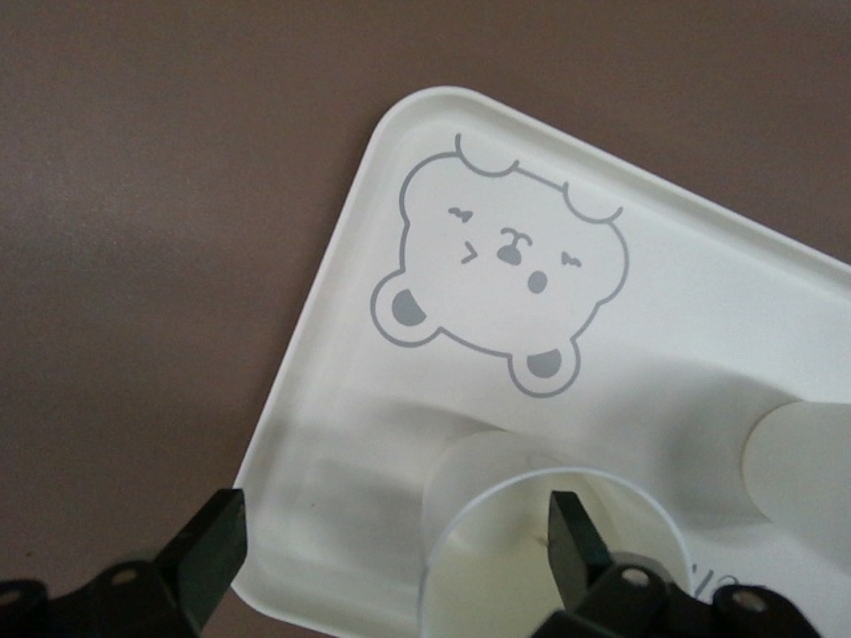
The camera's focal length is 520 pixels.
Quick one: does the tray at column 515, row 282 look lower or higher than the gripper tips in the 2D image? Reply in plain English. In the 2D image, the tray at column 515, row 282 appears higher than the gripper tips.
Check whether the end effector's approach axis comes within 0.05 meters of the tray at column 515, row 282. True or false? False.
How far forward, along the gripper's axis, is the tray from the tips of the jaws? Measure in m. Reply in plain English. 0.060 meters ahead.
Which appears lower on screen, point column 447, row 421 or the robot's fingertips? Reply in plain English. The robot's fingertips are lower in the picture.
